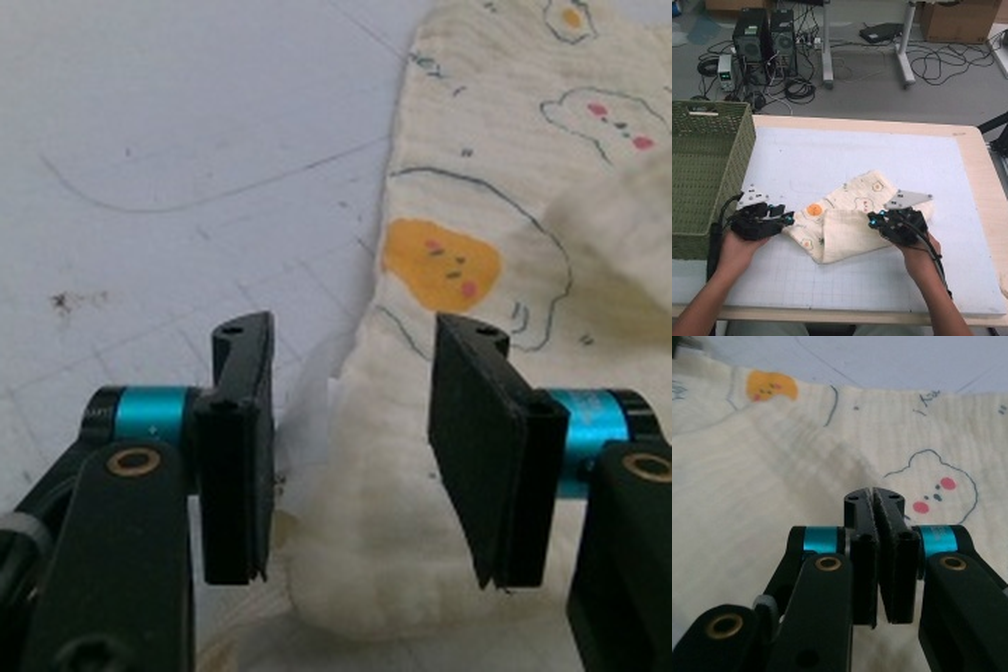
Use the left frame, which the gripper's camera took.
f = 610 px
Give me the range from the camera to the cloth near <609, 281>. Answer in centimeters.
It's about 18.1 cm away.
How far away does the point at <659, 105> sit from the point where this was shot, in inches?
The depth is 10.6 in.
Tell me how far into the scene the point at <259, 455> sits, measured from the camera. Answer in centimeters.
7.5 cm, roughly.
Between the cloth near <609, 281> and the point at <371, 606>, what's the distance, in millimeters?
I get 122 mm.
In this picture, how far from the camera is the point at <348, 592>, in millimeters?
About 106 mm.
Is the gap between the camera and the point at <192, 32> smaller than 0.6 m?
Yes
